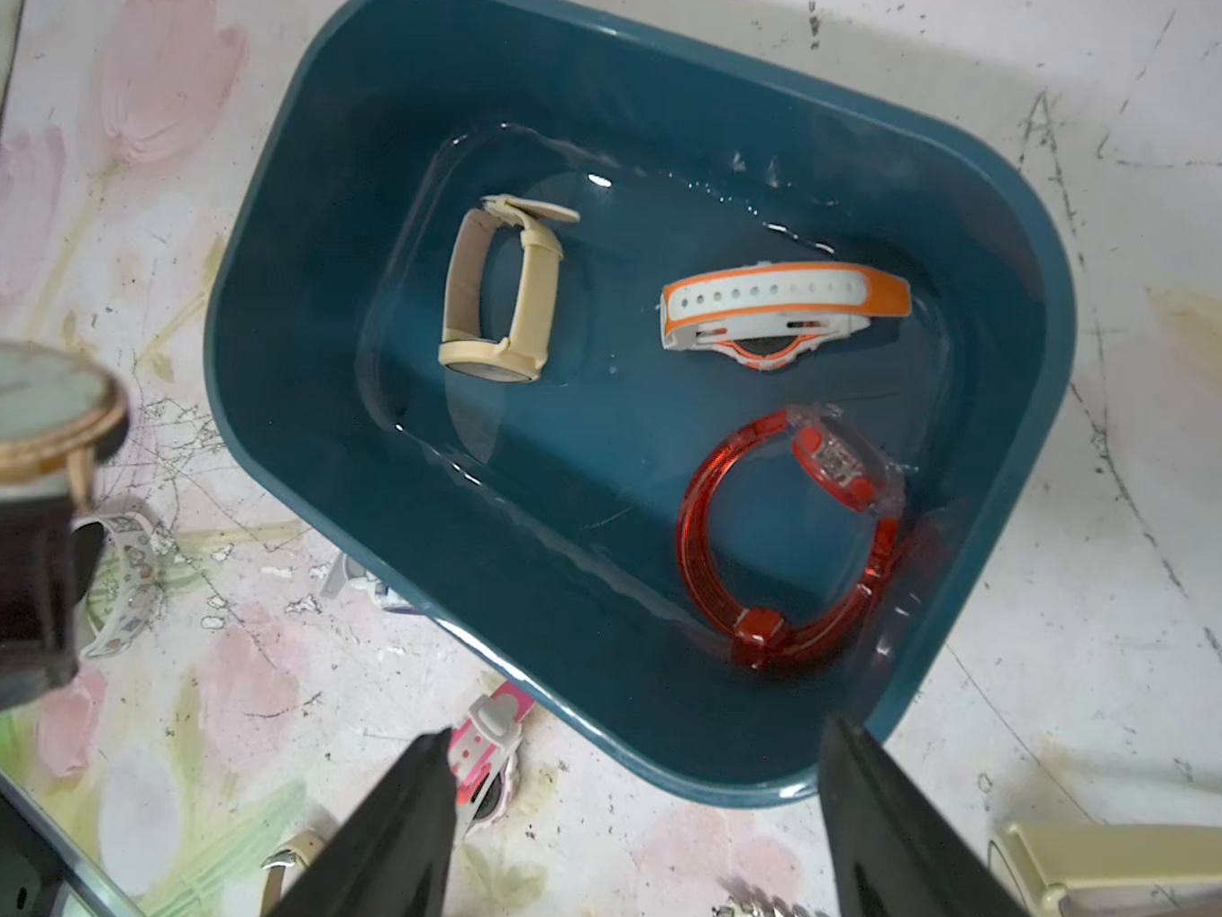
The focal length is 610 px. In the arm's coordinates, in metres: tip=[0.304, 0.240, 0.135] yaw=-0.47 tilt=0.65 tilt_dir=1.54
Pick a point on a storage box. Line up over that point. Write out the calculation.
Storage box: at (290, 281)
Where the gripper would land: (733, 632)
Gap right in the image ≈ -0.162 m
Gap up in the image ≈ 0.113 m
Image right, in the arm's axes = (cos(yaw), sin(yaw)) = (cos(-0.47), sin(-0.47)) = (0.892, -0.453)
Image up, in the arm's axes = (-sin(yaw), cos(yaw)) = (0.453, 0.892)
Move = gap right × image right + gap up × image up = -0.162 × (0.892, -0.453) + 0.113 × (0.453, 0.892) = (-0.093, 0.174) m
Goal = tip + move = (0.304, 0.240) + (-0.093, 0.174) = (0.211, 0.414) m
Distance to move = √((-0.093)² + 0.174²) = 0.197 m
Lined up already (within 0.02 m)? 0.197 ≥ 0.02, so no
